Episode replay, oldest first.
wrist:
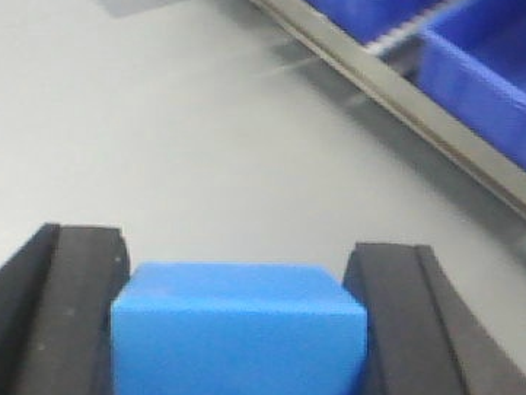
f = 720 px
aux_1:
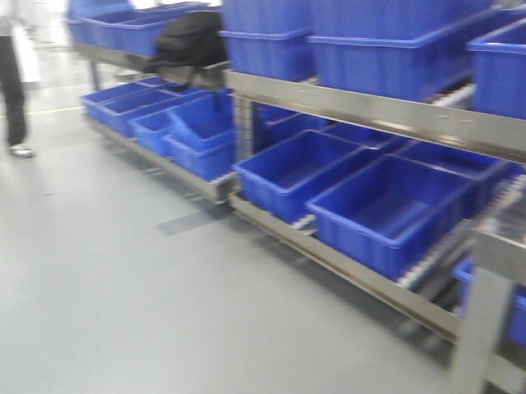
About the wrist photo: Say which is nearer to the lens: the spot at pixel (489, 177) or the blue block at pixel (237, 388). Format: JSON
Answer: {"value": "blue block at pixel (237, 388)"}
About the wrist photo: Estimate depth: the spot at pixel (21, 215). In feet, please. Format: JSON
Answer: {"value_ft": 4.5}
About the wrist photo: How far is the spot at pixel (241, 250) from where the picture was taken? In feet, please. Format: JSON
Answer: {"value_ft": 4.5}
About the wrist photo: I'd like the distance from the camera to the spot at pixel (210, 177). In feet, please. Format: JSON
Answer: {"value_ft": 4.8}
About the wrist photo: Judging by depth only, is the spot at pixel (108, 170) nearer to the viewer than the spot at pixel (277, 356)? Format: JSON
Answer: {"value": false}
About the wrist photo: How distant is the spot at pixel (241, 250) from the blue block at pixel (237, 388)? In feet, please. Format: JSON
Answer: {"value_ft": 4.2}
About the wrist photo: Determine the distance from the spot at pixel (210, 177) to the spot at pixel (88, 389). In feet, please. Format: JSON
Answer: {"value_ft": 4.5}
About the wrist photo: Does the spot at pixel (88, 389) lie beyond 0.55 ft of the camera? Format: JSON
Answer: {"value": false}
